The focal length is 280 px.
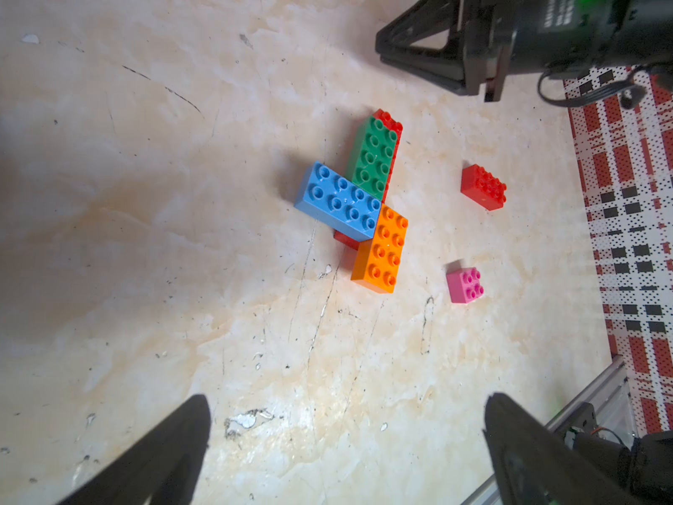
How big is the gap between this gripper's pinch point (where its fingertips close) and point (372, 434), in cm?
18.3

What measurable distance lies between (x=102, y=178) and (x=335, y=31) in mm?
236

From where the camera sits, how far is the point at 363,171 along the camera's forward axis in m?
0.229

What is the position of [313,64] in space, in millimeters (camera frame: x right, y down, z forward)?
(-20, -162, 260)

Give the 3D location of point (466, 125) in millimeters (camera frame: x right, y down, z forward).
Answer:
(176, -161, 376)

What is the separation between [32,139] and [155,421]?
0.535 feet

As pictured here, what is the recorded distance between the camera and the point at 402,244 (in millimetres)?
236

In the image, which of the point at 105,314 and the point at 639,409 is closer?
the point at 105,314

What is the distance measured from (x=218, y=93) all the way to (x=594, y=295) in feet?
2.293

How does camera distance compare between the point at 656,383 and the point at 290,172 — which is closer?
the point at 290,172

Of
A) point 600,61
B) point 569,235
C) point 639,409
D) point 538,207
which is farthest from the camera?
point 639,409

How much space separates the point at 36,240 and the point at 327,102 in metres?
0.223

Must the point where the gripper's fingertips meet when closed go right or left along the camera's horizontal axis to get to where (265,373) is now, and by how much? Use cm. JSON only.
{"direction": "left", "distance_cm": 5.5}

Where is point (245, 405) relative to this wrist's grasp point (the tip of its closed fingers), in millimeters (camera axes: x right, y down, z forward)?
(-66, 49, 104)

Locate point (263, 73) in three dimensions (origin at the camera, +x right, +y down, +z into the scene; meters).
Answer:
(-0.060, -0.138, 0.233)

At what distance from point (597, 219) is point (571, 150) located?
6.03 inches

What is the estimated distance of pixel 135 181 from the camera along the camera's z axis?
0.596ft

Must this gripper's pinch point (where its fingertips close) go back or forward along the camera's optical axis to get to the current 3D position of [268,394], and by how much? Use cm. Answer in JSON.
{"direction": "forward", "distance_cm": 11.2}

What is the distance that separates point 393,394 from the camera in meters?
0.264

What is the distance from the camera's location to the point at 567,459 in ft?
0.212

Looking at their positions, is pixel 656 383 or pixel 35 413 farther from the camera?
pixel 656 383

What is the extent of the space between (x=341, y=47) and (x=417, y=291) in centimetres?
24.1

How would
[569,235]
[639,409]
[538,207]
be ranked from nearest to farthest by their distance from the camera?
[538,207] → [569,235] → [639,409]

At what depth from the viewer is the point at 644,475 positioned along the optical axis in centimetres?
30.8

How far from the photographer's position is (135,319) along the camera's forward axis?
174mm

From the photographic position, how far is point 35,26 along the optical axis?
0.544 ft

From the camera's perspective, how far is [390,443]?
0.256m
